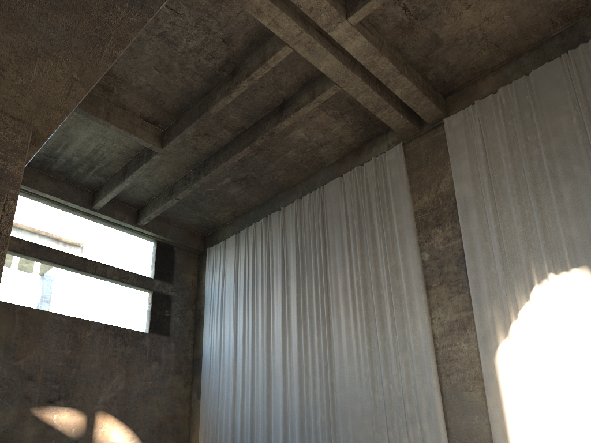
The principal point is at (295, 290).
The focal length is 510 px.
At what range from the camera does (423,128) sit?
1187cm

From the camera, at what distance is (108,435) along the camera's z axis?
13.5m

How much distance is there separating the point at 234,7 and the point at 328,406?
8385mm

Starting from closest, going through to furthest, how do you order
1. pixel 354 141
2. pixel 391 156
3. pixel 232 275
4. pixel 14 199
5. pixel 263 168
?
pixel 14 199 < pixel 391 156 < pixel 354 141 < pixel 263 168 < pixel 232 275

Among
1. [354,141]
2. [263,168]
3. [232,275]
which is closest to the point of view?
[354,141]

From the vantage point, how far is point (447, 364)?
992 centimetres

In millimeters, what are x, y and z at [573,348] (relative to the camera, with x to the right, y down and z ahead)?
(4531, 947, 8270)

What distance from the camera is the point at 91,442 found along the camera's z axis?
13117mm

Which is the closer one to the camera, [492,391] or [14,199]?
[14,199]

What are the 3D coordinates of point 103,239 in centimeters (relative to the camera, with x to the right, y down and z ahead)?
(-1526, -401, 4034)

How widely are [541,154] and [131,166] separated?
973 cm

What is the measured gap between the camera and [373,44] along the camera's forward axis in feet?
31.4

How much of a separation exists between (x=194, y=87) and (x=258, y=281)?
217 inches

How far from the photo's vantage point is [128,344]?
14647 millimetres

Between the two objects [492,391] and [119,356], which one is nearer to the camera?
[492,391]

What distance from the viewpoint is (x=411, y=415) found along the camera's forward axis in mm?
9973

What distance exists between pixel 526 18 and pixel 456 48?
1324mm

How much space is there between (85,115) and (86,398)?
709 cm

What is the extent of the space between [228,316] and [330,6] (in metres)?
8.89

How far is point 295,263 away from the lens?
534 inches

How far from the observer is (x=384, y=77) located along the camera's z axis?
10286 millimetres

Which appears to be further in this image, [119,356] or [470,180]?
[119,356]

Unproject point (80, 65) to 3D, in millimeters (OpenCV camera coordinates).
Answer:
(-1512, -1580, 3567)
